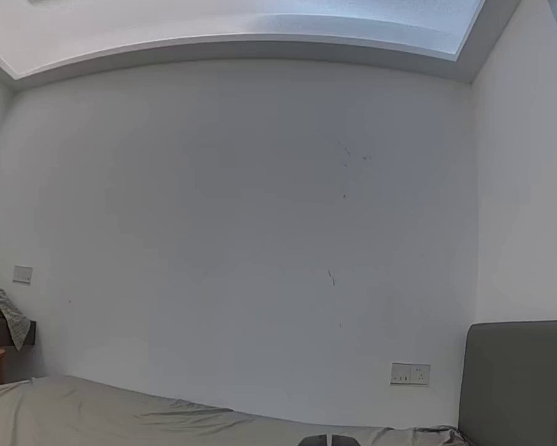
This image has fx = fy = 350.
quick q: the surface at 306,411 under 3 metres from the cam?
Yes.
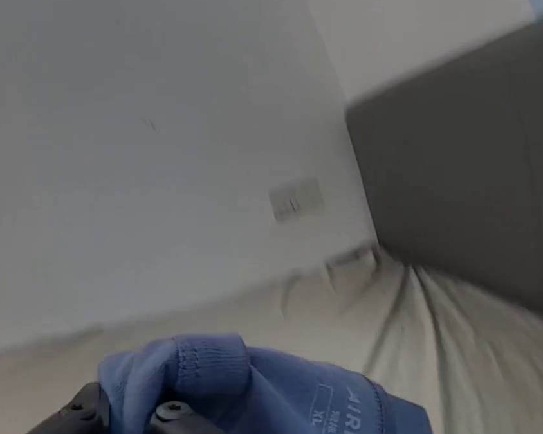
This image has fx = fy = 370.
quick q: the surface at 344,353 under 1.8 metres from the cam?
Yes.
